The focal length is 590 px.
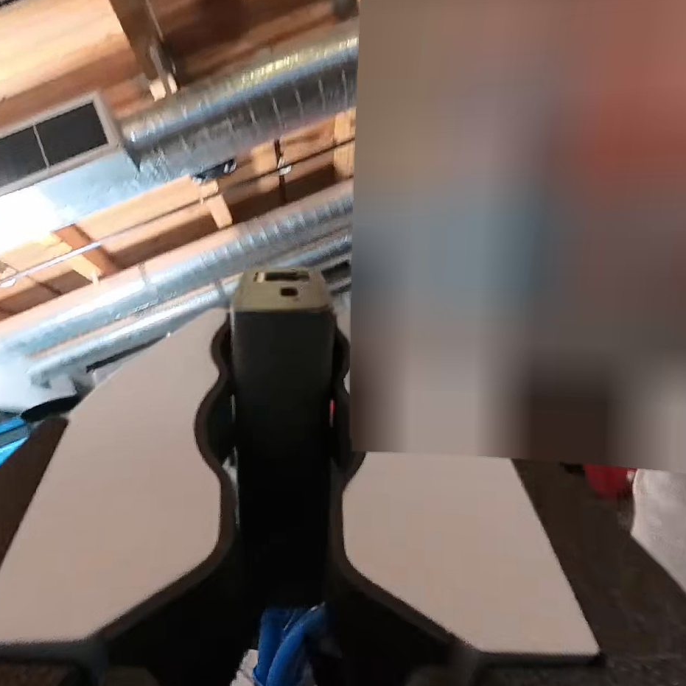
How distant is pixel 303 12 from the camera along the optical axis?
360.8cm

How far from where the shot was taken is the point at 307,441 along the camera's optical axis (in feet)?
0.353

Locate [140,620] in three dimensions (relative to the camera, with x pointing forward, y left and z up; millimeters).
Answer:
(62, 23, -31)

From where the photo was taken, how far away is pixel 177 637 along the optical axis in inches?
2.60

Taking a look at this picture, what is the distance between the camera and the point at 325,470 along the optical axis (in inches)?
4.31

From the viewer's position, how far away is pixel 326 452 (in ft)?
0.357

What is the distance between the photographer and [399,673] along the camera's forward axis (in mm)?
70

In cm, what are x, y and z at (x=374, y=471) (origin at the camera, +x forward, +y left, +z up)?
(8.5, -0.4, -1.9)

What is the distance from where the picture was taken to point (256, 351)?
0.336ft

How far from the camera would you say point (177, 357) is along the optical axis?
0.105 meters

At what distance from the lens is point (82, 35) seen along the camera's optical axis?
118.96 inches

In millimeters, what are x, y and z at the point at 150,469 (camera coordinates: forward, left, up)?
(82, 28, -18)
